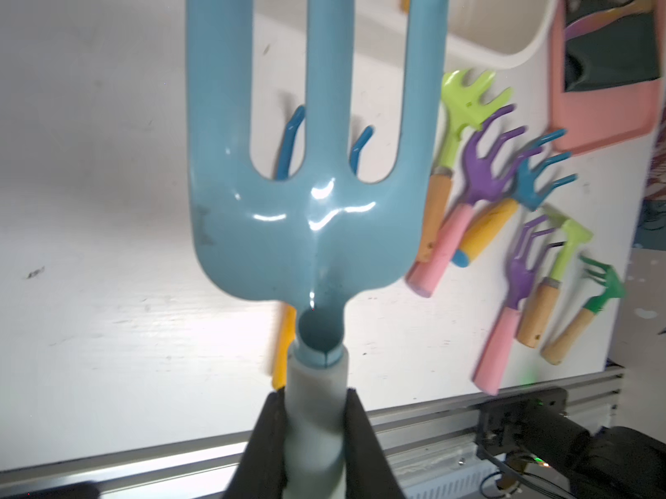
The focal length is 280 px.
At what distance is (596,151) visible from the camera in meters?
0.435

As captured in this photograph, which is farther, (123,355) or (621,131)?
(621,131)

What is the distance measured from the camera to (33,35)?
14.1 centimetres

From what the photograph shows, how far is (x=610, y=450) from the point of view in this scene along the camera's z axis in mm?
340

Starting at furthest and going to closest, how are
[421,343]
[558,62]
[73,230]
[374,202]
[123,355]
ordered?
1. [558,62]
2. [421,343]
3. [123,355]
4. [73,230]
5. [374,202]

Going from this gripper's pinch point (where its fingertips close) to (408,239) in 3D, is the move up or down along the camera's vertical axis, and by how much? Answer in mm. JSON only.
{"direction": "up", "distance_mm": 51}

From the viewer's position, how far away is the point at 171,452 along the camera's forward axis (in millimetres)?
207

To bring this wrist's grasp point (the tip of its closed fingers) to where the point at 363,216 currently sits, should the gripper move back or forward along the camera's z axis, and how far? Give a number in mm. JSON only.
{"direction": "back", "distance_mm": 19}

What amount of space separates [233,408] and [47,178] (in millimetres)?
197

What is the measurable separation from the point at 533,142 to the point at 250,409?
16.73 inches

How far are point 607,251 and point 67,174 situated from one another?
69.4 cm

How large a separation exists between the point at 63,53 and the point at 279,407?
0.215m

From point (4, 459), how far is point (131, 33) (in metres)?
0.260

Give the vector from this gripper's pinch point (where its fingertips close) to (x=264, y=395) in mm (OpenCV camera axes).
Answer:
(-52, 68, 141)

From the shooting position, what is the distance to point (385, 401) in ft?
0.999

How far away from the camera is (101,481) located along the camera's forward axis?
0.611 ft

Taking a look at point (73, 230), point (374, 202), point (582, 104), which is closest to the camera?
point (374, 202)

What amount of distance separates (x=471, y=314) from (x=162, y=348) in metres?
0.329

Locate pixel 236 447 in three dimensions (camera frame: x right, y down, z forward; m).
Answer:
(-0.081, 0.154, 0.230)

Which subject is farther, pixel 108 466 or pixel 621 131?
pixel 621 131

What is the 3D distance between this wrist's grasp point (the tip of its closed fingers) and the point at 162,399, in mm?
167

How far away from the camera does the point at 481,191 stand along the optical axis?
1.049ft

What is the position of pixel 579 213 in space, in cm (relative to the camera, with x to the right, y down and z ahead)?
(35.9, -5.0, 43.8)

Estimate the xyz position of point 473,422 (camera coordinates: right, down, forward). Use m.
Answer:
(0.182, 0.211, 0.385)

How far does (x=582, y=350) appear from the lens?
500mm

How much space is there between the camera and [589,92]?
1.317ft

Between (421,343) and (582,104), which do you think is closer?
(421,343)
